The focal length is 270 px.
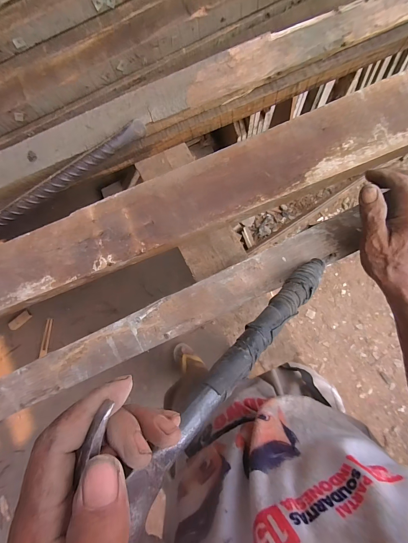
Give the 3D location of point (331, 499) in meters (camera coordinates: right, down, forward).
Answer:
(0.099, 0.177, 0.207)

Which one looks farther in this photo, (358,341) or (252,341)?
(358,341)

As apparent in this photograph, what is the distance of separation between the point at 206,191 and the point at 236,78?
7.38 inches

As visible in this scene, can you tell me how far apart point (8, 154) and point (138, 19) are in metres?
0.308

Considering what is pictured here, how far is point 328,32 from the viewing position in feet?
1.408

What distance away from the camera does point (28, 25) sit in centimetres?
44.2

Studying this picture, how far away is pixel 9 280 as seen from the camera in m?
0.454

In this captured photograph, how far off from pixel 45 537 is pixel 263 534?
151 mm

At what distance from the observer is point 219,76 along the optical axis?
17.10 inches

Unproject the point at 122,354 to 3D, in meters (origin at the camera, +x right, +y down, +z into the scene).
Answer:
(-0.112, 0.116, 0.372)

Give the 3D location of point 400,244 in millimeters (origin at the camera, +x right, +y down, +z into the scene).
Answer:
(217, -30, 299)

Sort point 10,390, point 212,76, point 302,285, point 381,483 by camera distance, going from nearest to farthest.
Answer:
1. point 381,483
2. point 302,285
3. point 10,390
4. point 212,76

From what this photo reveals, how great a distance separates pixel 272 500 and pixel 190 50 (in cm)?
63.8

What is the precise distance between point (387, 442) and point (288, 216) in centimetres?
109.8

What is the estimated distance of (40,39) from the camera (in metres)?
0.456

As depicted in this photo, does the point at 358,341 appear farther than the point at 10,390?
Yes

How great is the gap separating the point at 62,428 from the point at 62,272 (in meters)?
0.361

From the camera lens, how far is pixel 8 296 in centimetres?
45.0

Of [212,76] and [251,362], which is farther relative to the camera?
[212,76]

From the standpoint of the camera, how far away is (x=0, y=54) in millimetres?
453

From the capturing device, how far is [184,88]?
0.435 m

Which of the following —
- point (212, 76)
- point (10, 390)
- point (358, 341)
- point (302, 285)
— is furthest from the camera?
point (358, 341)

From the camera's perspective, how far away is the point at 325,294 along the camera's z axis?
128.1 cm
